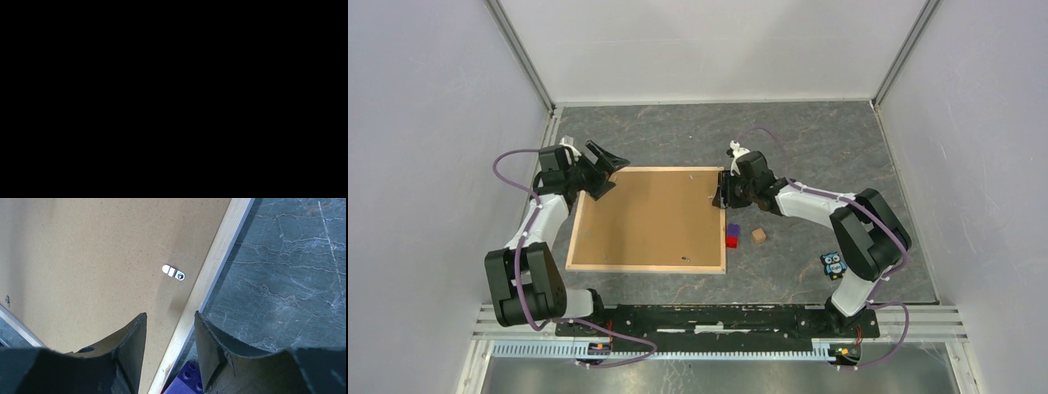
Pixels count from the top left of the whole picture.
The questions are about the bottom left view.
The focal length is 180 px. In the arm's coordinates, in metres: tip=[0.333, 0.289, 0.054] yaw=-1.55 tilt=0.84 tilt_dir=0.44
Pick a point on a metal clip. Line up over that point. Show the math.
Metal clip: pixel (173, 272)
Going straight down, the gripper lands at: (182, 310)
Error right in the picture ≈ -0.009 m
Error up in the picture ≈ 0.037 m
Picture right, in the arm's axes = (cos(yaw), sin(yaw)) = (cos(-1.55), sin(-1.55)) = (0.021, -1.000)
Picture up, in the arm's axes = (-sin(yaw), cos(yaw)) = (1.000, 0.021)
Move = error right * picture right + error up * picture up = -0.009 * (0.021, -1.000) + 0.037 * (1.000, 0.021) = (0.037, 0.010) m
New position = tip + move = (0.333, 0.289) + (0.037, 0.010) = (0.370, 0.299) m
Distance to move = sqrt(0.037^2 + 0.010^2) = 0.038 m
Already lined up (within 0.02 m)? 0.038 >= 0.02, so no
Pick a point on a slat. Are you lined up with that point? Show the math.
Slat: pixel (216, 255)
Going straight down, the gripper lands at: (182, 310)
Error right in the picture ≈ 0.033 m
Error up in the picture ≈ 0.051 m
Picture right, in the arm's axes = (cos(yaw), sin(yaw)) = (cos(-1.55), sin(-1.55)) = (0.021, -1.000)
Picture up, in the arm's axes = (-sin(yaw), cos(yaw)) = (1.000, 0.021)
Move = error right * picture right + error up * picture up = 0.033 * (0.021, -1.000) + 0.051 * (1.000, 0.021) = (0.052, -0.032) m
New position = tip + move = (0.333, 0.289) + (0.052, -0.032) = (0.385, 0.257) m
Distance to move = sqrt(0.052^2 + (-0.032)^2) = 0.061 m
Lined up (within 0.02 m)? 0.061 >= 0.02, so no
